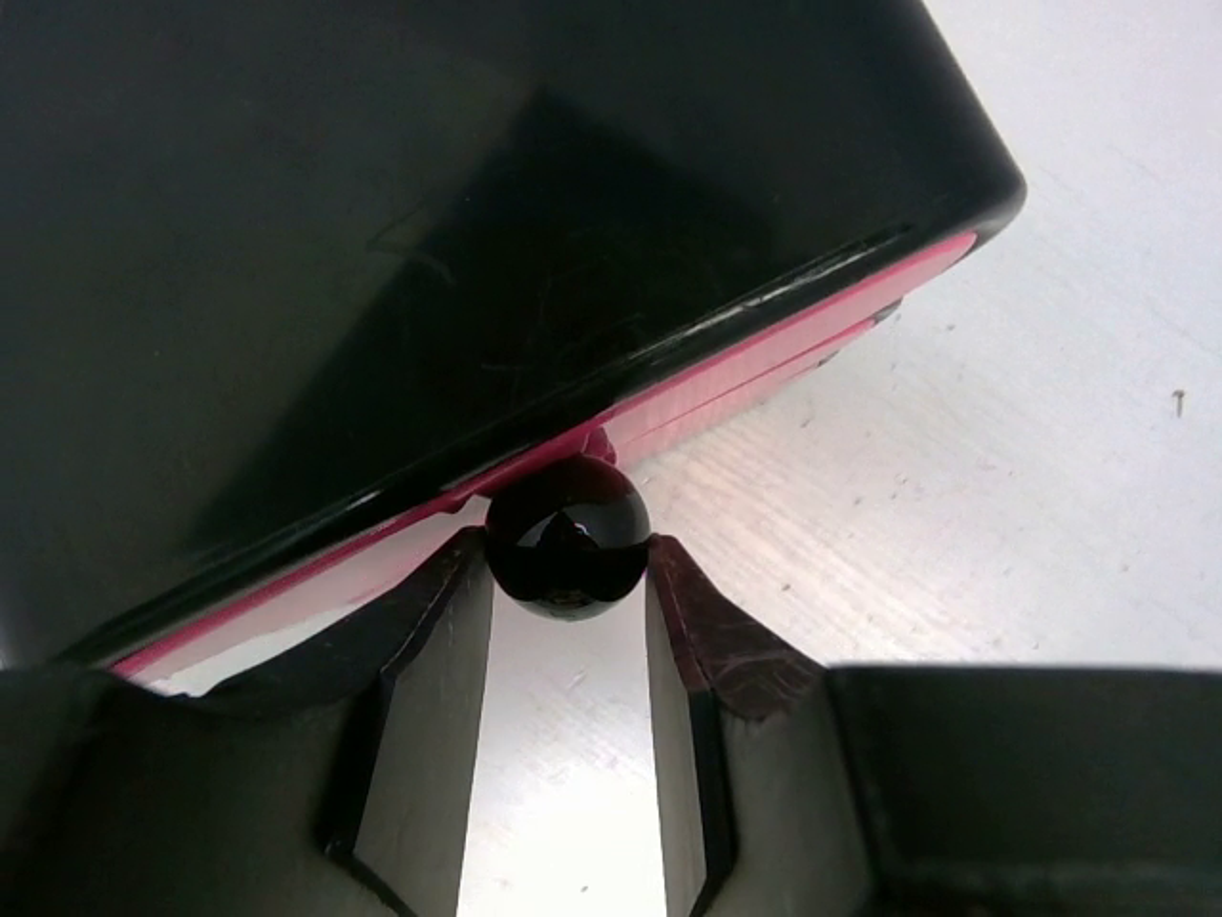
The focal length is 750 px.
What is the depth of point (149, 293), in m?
0.115
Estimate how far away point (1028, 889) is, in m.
0.028
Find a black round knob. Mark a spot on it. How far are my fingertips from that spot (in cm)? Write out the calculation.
Where the fingertips would meet: pixel (569, 550), depth ≈ 14.9 cm
Black round knob: pixel (566, 526), depth ≈ 13.8 cm
Forward = object depth - fingertip depth = 13.8 - 14.9 = -1.1 cm
Right of the fingertips ≈ 0.0 cm
Down from the fingertips ≈ -0.6 cm
Straight-line distance = sqrt(forward^2 + right^2 + down^2) = sqrt((-1.1)^2 + 0.0^2 + (-0.6)^2) = 1.3 cm
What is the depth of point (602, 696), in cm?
28.7
